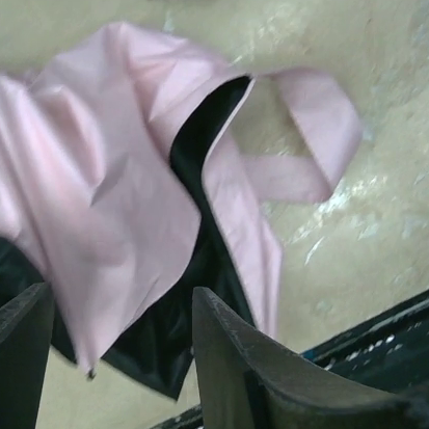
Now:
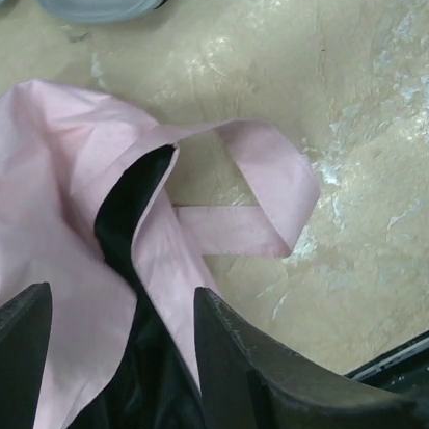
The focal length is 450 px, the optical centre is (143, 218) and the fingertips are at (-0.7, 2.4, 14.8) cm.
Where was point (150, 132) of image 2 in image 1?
[224, 70]
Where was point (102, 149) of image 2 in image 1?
[182, 82]
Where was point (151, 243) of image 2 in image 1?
[219, 166]
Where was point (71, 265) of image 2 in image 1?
[155, 172]
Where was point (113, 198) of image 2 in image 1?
[192, 121]
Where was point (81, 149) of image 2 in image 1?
[162, 82]
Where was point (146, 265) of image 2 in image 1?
[214, 184]
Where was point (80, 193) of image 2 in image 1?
[160, 120]
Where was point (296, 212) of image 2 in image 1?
[342, 154]
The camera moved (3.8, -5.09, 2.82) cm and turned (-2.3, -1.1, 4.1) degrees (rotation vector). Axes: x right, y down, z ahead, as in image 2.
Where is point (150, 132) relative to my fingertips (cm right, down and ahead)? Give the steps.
In image 1: (224, 70)
Lens distortion: small
Corrected for the turn = (224, 70) rotated by (2.3, 1.1, -4.1) degrees = (223, 43)
Disparity in y = 43 - 132 = -89 px
Pixels from centre = 43 - 218 = -175 px
Depth = (focal length * move down - pixels from centre * move ahead) / disparity = (450 * (-5.09) - (-175) * 2.82) / (-89) = (-2290.5 - (-493.5)) / (-89) = -1797 / (-89) = 20.2 cm
Right of the camera = (x - centre x) * depth / focal length = (150 - 143) * 20.2 / 450 = 0.3 cm
Down from the camera = (y - centre y) * depth / focal length = (132 - 218) * 20.2 / 450 = -3.9 cm
Offset = (right, down, depth) - fingertips = (0.3, -3.9, 20.2) - (-0.7, 2.4, 14.8) = (1.0, -6.3, 5.4) cm
Between the fingers? no
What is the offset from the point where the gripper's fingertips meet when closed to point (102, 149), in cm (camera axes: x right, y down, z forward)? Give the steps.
In image 1: (182, 82)
Lens distortion: small
Corrected for the turn = (182, 82) rotated by (2.3, 1.1, -4.1) degrees = (181, 59)
Disparity in y = 59 - 149 = -90 px
Pixels from centre = 59 - 218 = -159 px
Depth = (focal length * move down - pixels from centre * move ahead) / disparity = (450 * (-5.09) - (-159) * 2.82) / (-90) = (-2290.5 - (-448.38)) / (-90) = -1842.12 / (-90) = 20.5 cm
Right of the camera = (x - centre x) * depth / focal length = (102 - 143) * 20.5 / 450 = -1.9 cm
Down from the camera = (y - centre y) * depth / focal length = (149 - 218) * 20.5 / 450 = -3.1 cm
Offset = (right, down, depth) - fingertips = (-1.9, -3.1, 20.5) - (-0.7, 2.4, 14.8) = (-1.2, -5.5, 5.7) cm
Between the fingers? no
